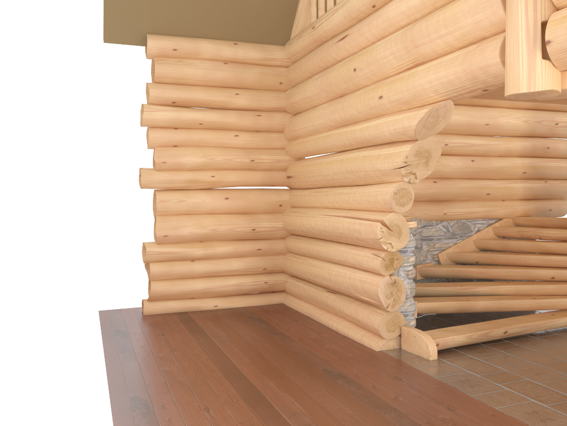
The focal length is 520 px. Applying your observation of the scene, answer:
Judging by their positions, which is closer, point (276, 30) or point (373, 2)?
point (373, 2)

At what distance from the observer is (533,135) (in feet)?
27.9

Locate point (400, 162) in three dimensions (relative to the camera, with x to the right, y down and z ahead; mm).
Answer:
(1299, -563, 5770)

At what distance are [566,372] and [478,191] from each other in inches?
132

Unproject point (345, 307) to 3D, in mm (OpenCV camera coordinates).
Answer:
(826, 1256, 6952)

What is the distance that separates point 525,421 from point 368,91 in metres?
3.86

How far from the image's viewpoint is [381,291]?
602 centimetres

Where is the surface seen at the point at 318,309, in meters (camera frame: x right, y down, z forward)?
(0.53, 1.44, 7.76)

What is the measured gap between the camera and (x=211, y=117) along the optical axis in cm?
830

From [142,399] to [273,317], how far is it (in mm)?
3342

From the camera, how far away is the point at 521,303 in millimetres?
6862

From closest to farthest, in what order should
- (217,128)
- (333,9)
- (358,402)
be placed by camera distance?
(358,402) < (333,9) < (217,128)

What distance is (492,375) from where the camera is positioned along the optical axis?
524cm

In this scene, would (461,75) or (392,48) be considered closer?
(461,75)

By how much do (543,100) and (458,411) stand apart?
4.40 meters

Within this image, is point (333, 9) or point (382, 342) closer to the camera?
point (382, 342)

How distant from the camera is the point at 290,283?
8801 millimetres

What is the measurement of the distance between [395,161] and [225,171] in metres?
3.53

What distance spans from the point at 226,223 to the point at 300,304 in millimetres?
1778

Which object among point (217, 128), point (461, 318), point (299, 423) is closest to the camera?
point (299, 423)

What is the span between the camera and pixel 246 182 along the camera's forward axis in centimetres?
873

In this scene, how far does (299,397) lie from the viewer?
4741 mm

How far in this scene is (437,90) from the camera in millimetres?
5066
